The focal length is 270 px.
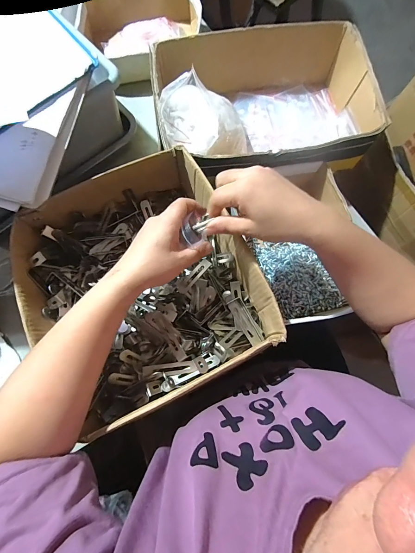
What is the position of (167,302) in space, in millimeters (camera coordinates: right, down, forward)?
(-59, 39, 403)

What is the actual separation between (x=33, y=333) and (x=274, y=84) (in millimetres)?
609

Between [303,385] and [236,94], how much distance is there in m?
0.537

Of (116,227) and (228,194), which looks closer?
(228,194)

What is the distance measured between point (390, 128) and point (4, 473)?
72.5cm

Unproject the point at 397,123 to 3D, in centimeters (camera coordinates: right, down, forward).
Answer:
(34.2, -27.6, 49.0)

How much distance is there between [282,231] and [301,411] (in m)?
0.190

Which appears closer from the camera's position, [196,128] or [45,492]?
[45,492]

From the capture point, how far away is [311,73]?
52.1 centimetres

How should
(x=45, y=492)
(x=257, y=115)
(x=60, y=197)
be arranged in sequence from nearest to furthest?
(x=45, y=492), (x=60, y=197), (x=257, y=115)

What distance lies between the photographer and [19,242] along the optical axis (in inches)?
13.98

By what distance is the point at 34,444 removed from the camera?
0.772 feet

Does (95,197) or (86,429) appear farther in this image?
(95,197)

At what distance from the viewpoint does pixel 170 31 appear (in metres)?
0.543

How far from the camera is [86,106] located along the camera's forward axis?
0.413 metres

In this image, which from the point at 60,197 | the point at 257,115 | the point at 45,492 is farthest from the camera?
the point at 257,115

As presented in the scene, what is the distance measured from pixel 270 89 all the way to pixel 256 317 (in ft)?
1.537

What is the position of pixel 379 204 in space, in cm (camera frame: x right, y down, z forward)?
(35.4, -14.8, 56.0)

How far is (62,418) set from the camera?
255mm

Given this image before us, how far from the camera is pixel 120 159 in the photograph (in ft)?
1.675

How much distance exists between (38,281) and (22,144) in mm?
173

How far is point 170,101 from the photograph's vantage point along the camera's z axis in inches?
17.04

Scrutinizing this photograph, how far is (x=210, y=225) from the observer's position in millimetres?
310
